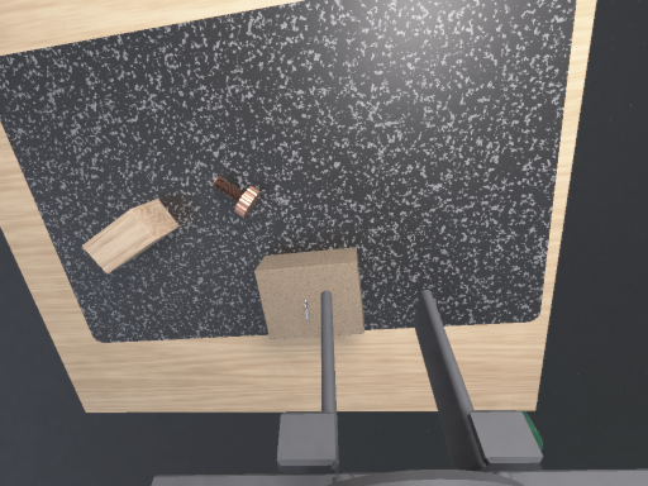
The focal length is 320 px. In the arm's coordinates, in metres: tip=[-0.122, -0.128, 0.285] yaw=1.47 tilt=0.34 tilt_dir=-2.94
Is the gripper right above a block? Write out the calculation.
Block: at (130, 236)
Going straight down, the gripper lands at: (361, 185)
Offset right in the image: about -0.271 m
Offset up in the image: about -0.055 m
Image right, in the arm's axes = (cos(yaw), sin(yaw)) = (cos(1.47), sin(1.47)) = (0.101, 0.995)
Image up, in the arm's axes = (-sin(yaw), cos(yaw)) = (-0.995, 0.101)
Move = offset right * image right + offset up * image up = -0.271 * (0.101, 0.995) + (-0.055) * (-0.995, 0.101) = (0.027, -0.275) m
Goal = tip + move = (-0.122, -0.128) + (0.027, -0.275) = (-0.095, -0.403) m
Length of the move = sqrt(0.027^2 + (-0.275)^2) = 0.276 m
Lined up (within 0.02 m)? 0.276 >= 0.02, so no
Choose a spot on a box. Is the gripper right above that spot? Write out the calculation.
Box: at (308, 282)
Going straight down, the gripper lands at: (361, 185)
Offset right in the image: about -0.060 m
Offset up in the image: about -0.110 m
Image right, in the arm's axes = (cos(yaw), sin(yaw)) = (cos(1.47), sin(1.47)) = (0.101, 0.995)
Image up, in the arm's axes = (-sin(yaw), cos(yaw)) = (-0.995, 0.101)
Move = offset right * image right + offset up * image up = -0.060 * (0.101, 0.995) + (-0.110) * (-0.995, 0.101) = (0.103, -0.071) m
Goal = tip + move = (-0.122, -0.128) + (0.103, -0.071) = (-0.019, -0.199) m
Length of the move = sqrt(0.103^2 + (-0.071)^2) = 0.125 m
Lined up (within 0.02 m)? 0.125 >= 0.02, so no
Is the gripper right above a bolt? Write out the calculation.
Bolt: at (238, 195)
Going straight down, the gripper lands at: (361, 185)
Offset right in the image: about -0.147 m
Offset up in the image: about -0.011 m
Image right, in the arm's axes = (cos(yaw), sin(yaw)) = (cos(1.47), sin(1.47)) = (0.101, 0.995)
Image up, in the arm's axes = (-sin(yaw), cos(yaw)) = (-0.995, 0.101)
Move = offset right * image right + offset up * image up = -0.147 * (0.101, 0.995) + (-0.011) * (-0.995, 0.101) = (-0.004, -0.147) m
Goal = tip + move = (-0.122, -0.128) + (-0.004, -0.147) = (-0.126, -0.275) m
Length of the move = sqrt((-0.004)^2 + (-0.147)^2) = 0.147 m
Lined up (within 0.02 m)? 0.147 >= 0.02, so no
